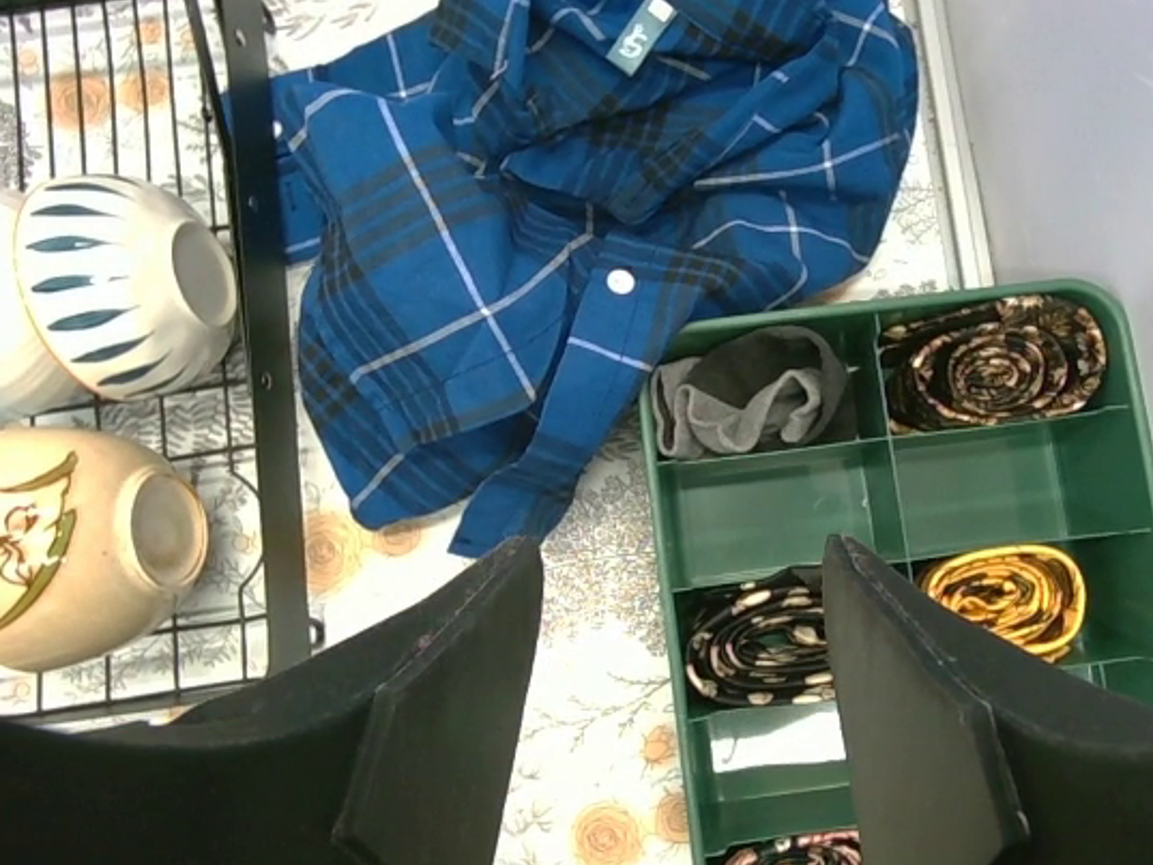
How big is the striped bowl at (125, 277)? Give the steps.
Physical size ~ 10.3 cm
Opposite edges: (109, 177), (145, 395)
Size in pixels = sqrt((145 - 109)**2 + (395 - 177)**2) = 221 px
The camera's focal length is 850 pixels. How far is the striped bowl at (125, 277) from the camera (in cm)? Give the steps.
Depth = focal length * physical size / size in pixels = 850 * 10.3 / 221 = 39.6 cm
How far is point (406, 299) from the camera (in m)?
0.362
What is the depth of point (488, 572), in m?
0.122
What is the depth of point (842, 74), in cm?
44.3
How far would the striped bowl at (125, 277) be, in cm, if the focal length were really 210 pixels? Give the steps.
Depth = focal length * physical size / size in pixels = 210 * 10.3 / 221 = 9.8 cm
